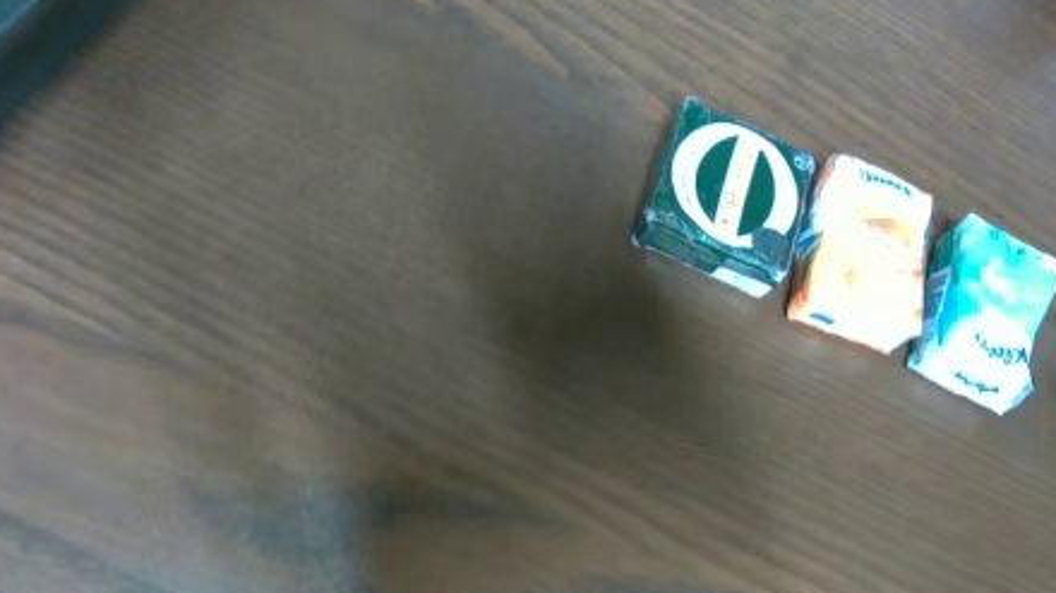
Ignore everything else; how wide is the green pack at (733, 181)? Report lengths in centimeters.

6.1

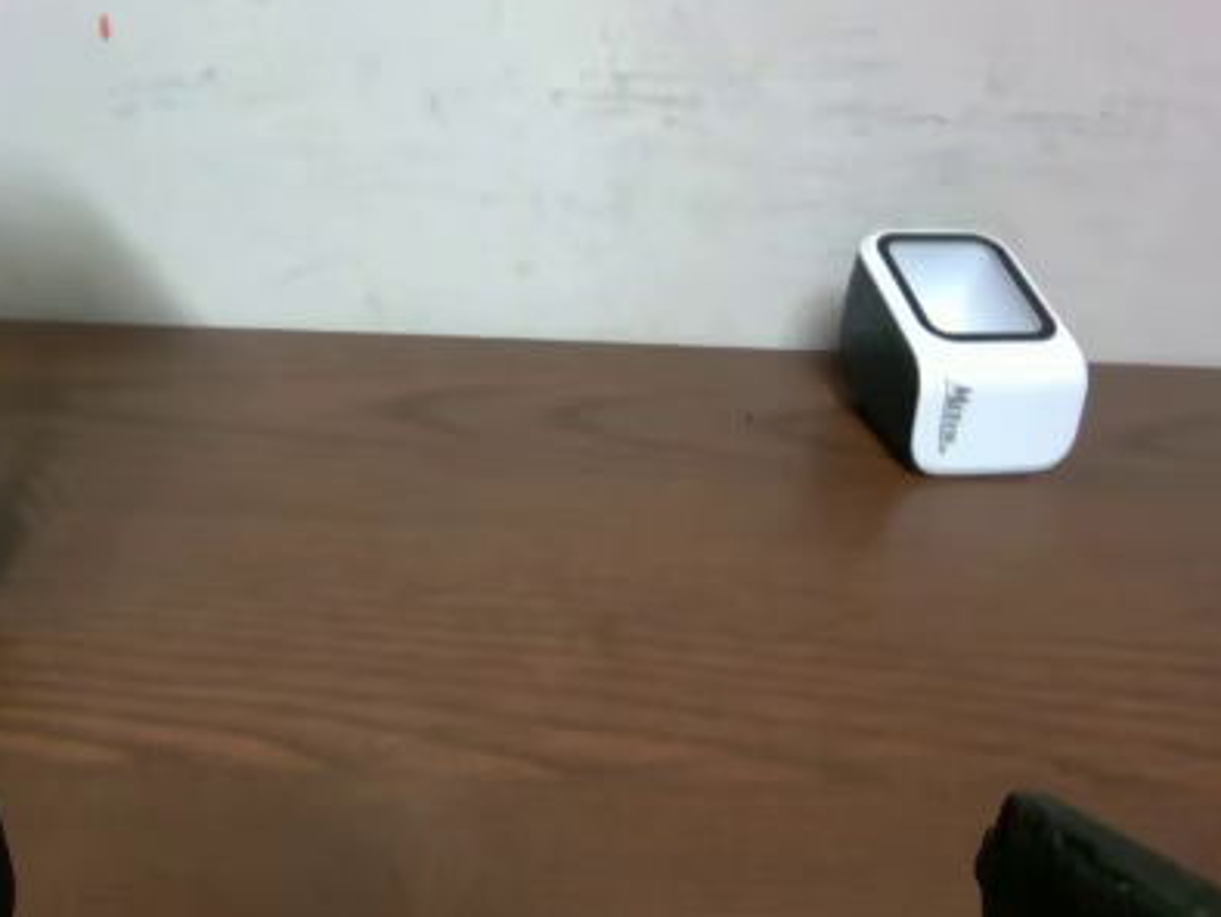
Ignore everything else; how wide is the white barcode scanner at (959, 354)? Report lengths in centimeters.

11.3

